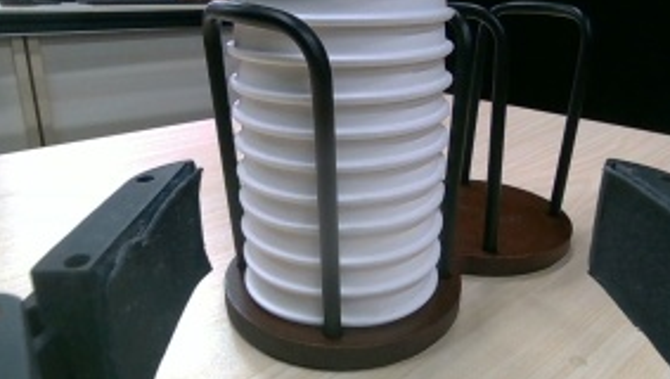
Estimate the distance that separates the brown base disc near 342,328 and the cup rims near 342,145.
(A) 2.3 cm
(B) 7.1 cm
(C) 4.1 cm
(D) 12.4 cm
B
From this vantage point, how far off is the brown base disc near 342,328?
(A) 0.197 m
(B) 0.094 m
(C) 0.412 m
A
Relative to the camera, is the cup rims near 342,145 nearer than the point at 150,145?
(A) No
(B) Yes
B
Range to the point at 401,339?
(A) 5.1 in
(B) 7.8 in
B
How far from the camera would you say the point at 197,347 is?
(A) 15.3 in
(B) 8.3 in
B
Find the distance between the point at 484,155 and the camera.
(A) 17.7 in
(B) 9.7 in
A
